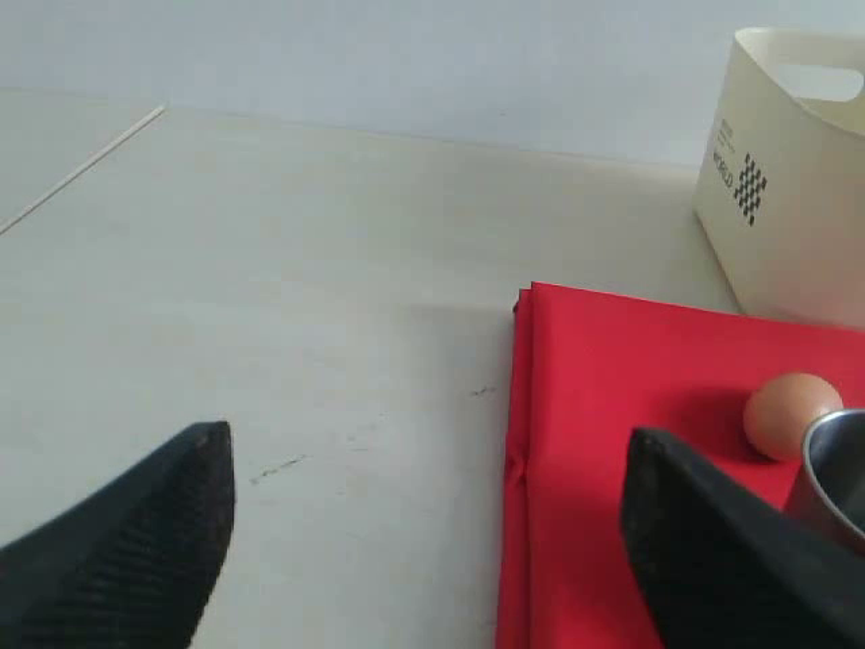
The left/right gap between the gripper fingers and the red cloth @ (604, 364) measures 0.093 meters right.
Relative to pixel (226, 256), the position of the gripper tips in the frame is lower.
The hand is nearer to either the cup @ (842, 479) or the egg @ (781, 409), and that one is the cup.
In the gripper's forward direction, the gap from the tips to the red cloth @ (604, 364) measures 0.226 meters.
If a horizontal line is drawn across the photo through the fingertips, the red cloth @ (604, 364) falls above it.
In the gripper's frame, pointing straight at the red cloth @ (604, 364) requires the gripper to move down.
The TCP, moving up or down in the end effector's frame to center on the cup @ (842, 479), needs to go 0.085 meters down.
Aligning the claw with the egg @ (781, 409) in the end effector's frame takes 0.166 meters right and 0.091 meters down.
